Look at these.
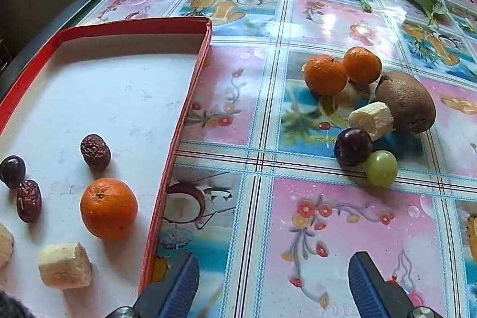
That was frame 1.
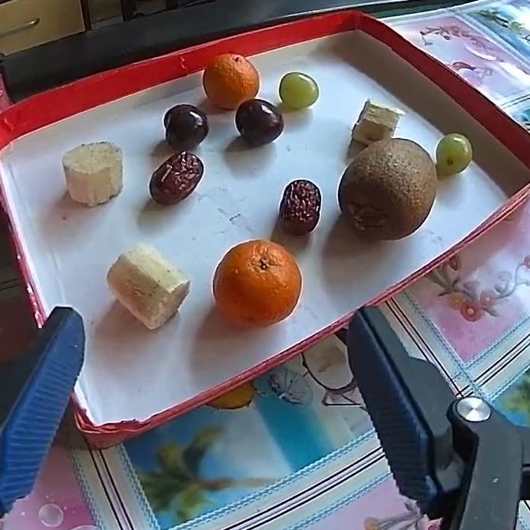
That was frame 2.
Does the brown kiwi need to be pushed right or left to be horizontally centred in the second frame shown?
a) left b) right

a

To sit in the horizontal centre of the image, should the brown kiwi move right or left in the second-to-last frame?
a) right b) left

b

